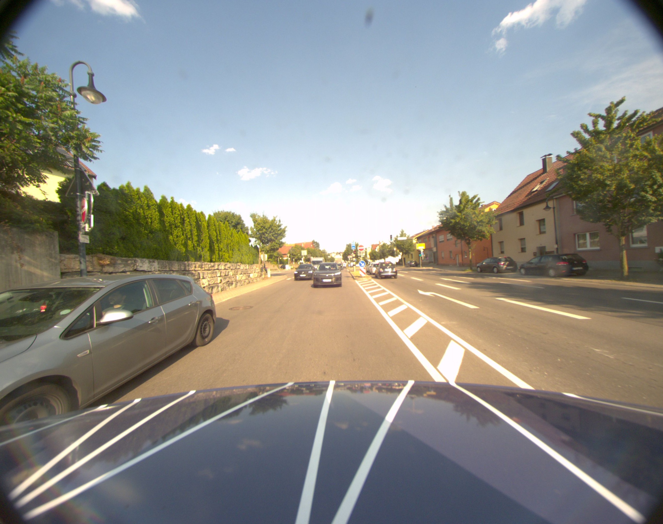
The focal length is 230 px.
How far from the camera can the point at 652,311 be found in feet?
20.5

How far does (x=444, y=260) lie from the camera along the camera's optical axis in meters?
43.6

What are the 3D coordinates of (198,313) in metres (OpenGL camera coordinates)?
(-2.56, -0.93, -4.43)

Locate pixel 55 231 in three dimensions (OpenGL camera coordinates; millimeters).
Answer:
(-8057, 953, -6759)

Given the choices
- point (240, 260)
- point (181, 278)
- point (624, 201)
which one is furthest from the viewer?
point (240, 260)

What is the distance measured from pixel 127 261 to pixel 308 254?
6908 centimetres

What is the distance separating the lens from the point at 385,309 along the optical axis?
7.96m

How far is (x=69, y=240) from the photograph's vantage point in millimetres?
6612

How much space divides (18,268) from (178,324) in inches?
182

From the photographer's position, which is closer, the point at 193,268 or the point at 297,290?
the point at 193,268

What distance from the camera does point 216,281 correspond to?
14.2 metres

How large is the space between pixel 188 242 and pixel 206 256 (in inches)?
64.0

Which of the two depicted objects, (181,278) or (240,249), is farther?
(240,249)

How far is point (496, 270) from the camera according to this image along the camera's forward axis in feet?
67.3

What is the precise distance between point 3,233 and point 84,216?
4.25 ft

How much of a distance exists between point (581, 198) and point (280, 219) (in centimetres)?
2373

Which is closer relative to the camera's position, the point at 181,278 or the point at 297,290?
the point at 181,278

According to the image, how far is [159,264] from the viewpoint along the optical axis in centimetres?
967

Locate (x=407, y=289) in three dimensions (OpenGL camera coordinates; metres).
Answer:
(4.24, -1.41, -13.30)

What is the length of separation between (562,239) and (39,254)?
28480mm

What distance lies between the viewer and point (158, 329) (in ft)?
10.9

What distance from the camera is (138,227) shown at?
29.8ft

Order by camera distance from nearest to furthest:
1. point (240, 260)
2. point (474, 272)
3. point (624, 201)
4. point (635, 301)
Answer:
point (635, 301) → point (624, 201) → point (240, 260) → point (474, 272)
